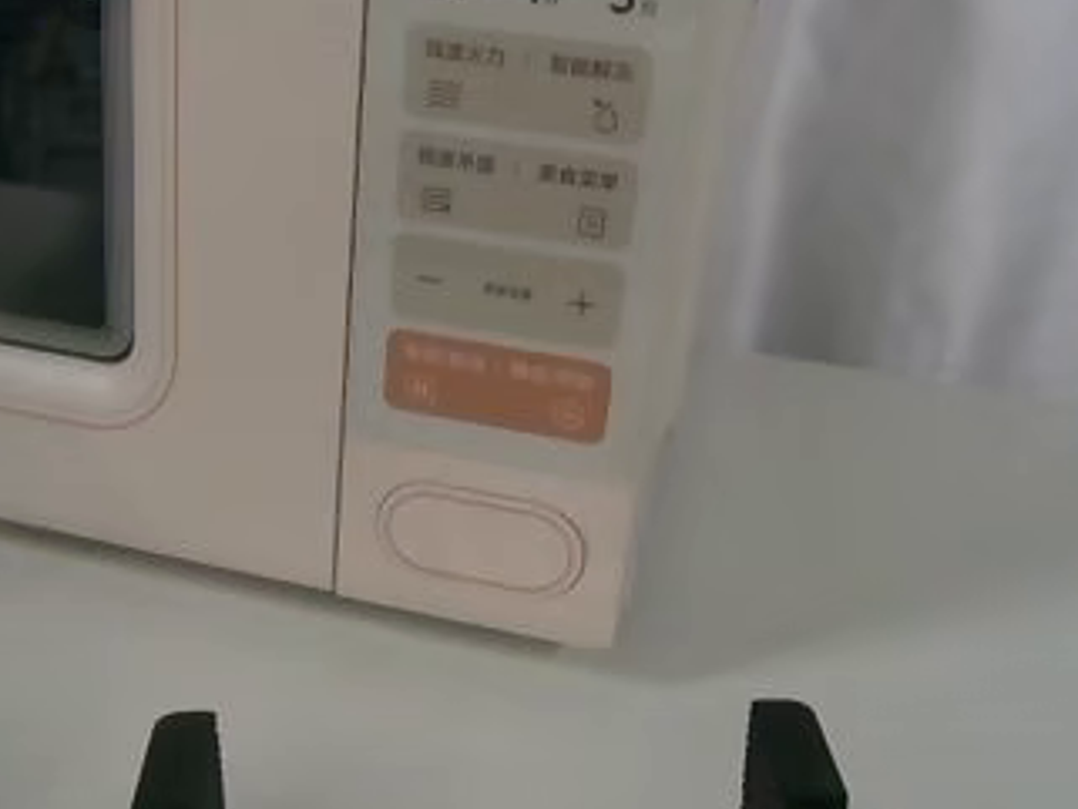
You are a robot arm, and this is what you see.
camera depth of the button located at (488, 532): 0.358 metres.
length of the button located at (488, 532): 0.057 metres.
